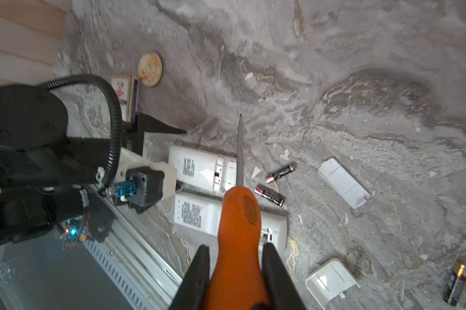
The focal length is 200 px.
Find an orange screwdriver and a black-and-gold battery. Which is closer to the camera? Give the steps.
Orange screwdriver: at (237, 289), depth ≈ 6.5 cm
Black-and-gold battery: at (461, 271), depth ≈ 20.6 cm
Depths: 6.5 < 20.6
Closer to the camera: orange screwdriver
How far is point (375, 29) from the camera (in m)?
0.24
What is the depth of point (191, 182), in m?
0.32
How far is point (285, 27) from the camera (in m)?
0.28
